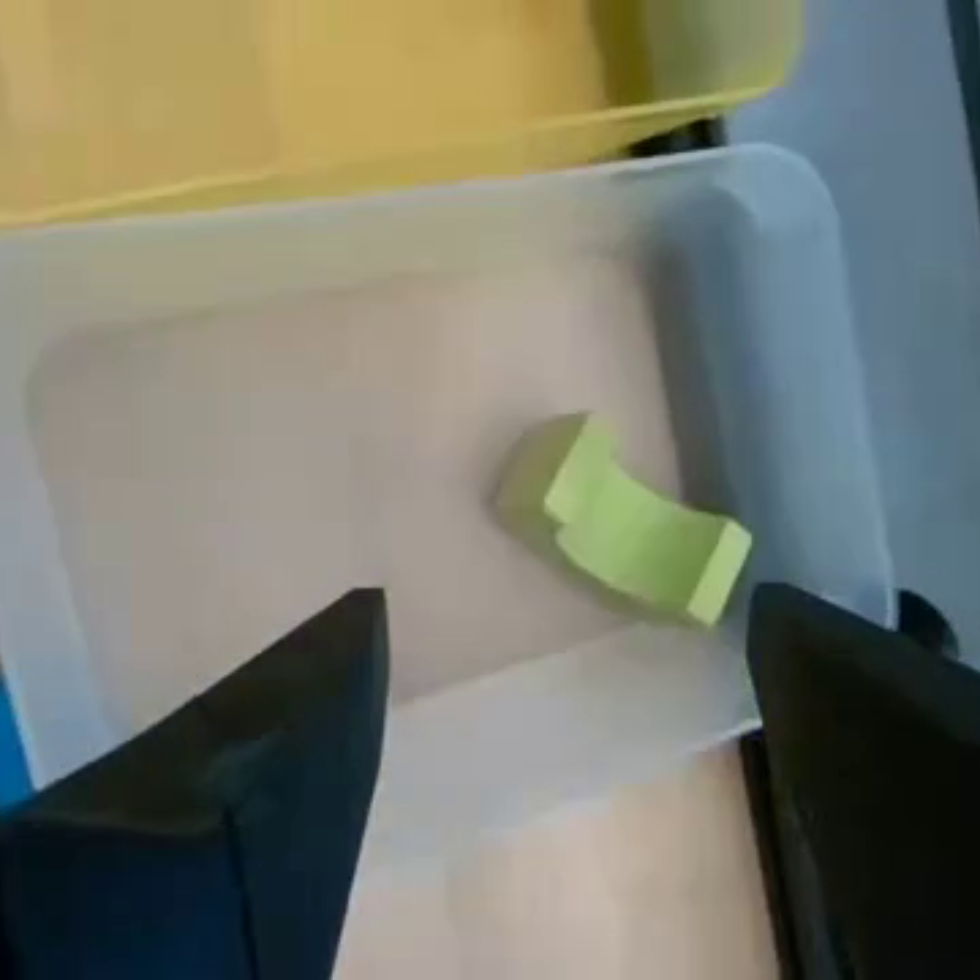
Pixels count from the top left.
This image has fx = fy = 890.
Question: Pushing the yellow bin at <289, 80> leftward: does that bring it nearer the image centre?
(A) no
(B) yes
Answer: A

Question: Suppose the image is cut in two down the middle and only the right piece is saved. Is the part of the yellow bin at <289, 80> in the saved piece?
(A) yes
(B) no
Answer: B

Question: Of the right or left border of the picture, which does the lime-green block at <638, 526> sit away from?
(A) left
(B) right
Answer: A

